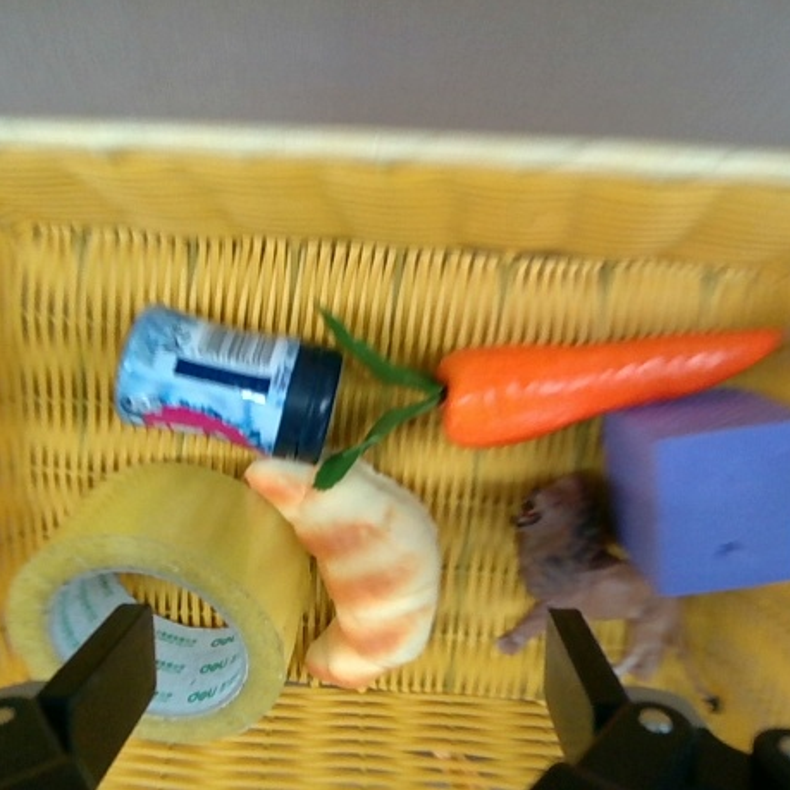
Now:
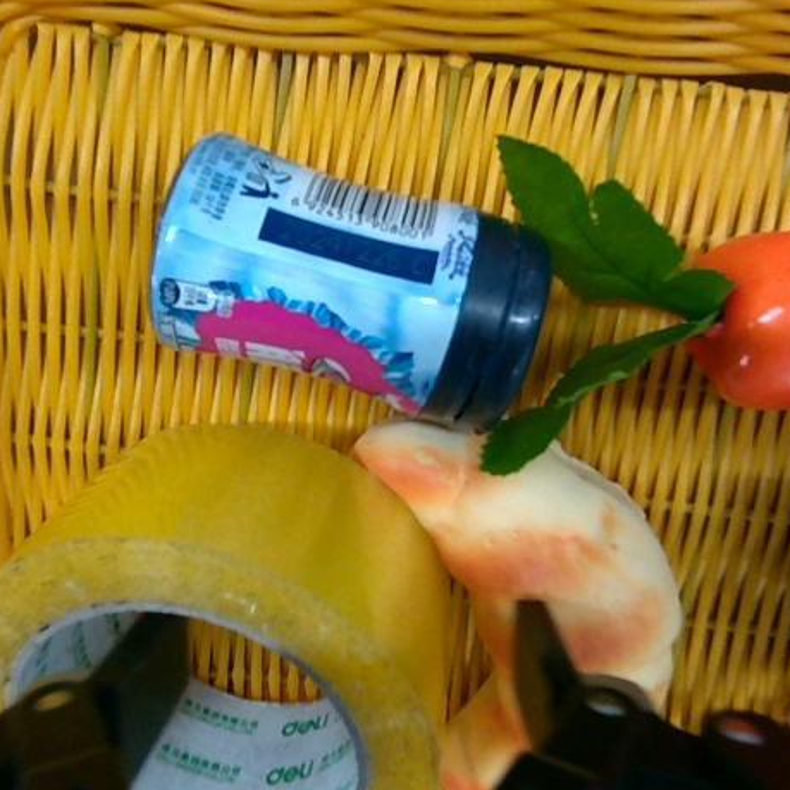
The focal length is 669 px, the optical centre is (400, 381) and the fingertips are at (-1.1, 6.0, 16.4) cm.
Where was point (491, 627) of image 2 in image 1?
[325, 576]
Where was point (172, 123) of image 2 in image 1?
[125, 278]
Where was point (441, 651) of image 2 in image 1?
[296, 592]
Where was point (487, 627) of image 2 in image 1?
[324, 576]
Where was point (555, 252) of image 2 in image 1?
[355, 357]
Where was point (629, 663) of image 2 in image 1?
[396, 595]
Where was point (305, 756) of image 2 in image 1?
[223, 657]
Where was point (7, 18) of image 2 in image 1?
[18, 220]
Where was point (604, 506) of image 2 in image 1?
[387, 505]
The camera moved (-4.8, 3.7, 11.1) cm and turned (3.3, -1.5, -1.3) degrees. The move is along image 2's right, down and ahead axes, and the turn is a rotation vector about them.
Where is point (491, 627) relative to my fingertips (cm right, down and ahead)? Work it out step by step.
Match in image 1: (325, 576)
Lens distortion: small
Corrected for the turn = (325, 576) rotated by (-3.3, 1.5, 1.3) degrees = (337, 616)
Shift in x = 337 − 491 = -154 px
Pixels from centre = 337 − 400 = -63 px
Depth = (focal length × move right − pixels from centre × move ahead) ÷ shift = (669 × (-4.8) − (-63) × 11.1) ÷ (-154) = (-3211.2 − (-699.3)) ÷ (-154) = -2511.9 ÷ (-154) = 16.3 cm
Right of the camera = (x − centre x) × depth ÷ focal length = (491 − 400) × 16.3 ÷ 669 = 2.2 cm
Down from the camera = (y − centre y) × depth ÷ focal length = (627 − 381) × 16.3 ÷ 669 = 6.0 cm
Offset = (right, down, depth) − fingertips = (2.2, 6.0, 16.3) − (-1.1, 6.0, 16.4) = (3.3, 0.0, -0.1) cm
Would the fingertips close on that exact spot? maybe
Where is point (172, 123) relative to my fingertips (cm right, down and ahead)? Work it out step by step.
Match in image 1: (125, 278)
Lens distortion: small
Corrected for the turn = (125, 278) rotated by (-3.3, 1.5, 1.3) degrees = (149, 312)
Shift in y = 312 − 123 = 189 px
Pixels from centre = 312 − 381 = -69 px
Depth = (focal length × move down − pixels from centre × move ahead) ÷ shift = (669 × 3.7 − (-69) × 11.1) ÷ 189 = (2475.3 − (-765.9)) ÷ 189 = 3241.2 ÷ 189 = 17.1 cm
Right of the camera = (x − centre x) × depth ÷ focal length = (172 − 400) × 17.1 ÷ 669 = -5.8 cm
Down from the camera = (y − centre y) × depth ÷ focal length = (123 − 381) × 17.1 ÷ 669 = -6.6 cm
Offset = (right, down, depth) − fingertips = (-5.8, -6.6, 17.1) − (-1.1, 6.0, 16.4) = (-4.7, -12.6, 0.7) cm
Would the fingertips close on that exact spot? no
